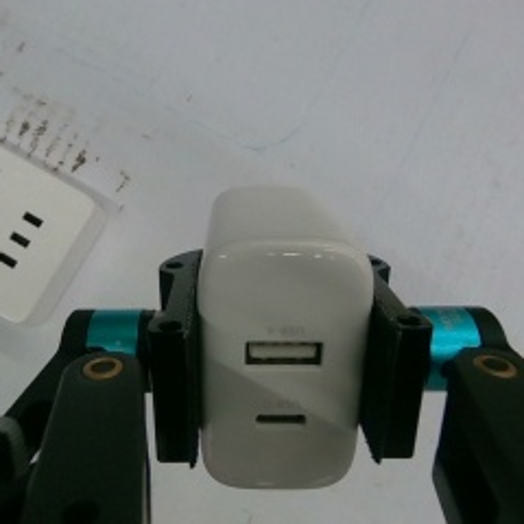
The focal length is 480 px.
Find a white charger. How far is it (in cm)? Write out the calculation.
Pixel: (287, 280)
Edge pixels: (201, 338), (365, 338)
Size in the image = 365 - 201 = 164 px
True size: about 3.0 cm
Distance = focal length * true size / size in the image = 480 * 3.0 / 164 = 8.8 cm
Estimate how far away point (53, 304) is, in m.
0.294
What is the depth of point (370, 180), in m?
0.311
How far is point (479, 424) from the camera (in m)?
0.060
